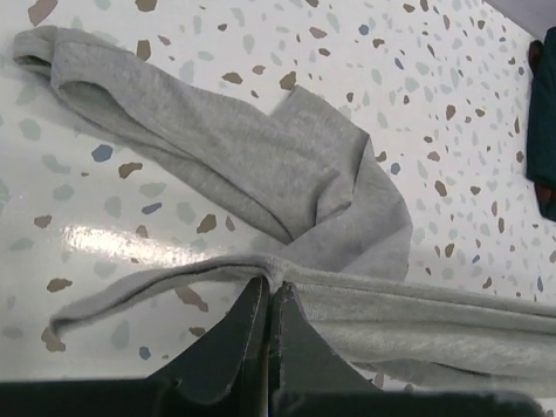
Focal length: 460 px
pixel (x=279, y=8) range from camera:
44.7 cm
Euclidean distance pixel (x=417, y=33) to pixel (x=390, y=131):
14.4 cm
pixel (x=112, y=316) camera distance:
32.8 cm
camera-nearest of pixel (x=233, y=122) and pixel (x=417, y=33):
pixel (x=233, y=122)
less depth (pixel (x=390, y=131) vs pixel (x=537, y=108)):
pixel (x=390, y=131)
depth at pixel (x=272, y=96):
42.5 cm
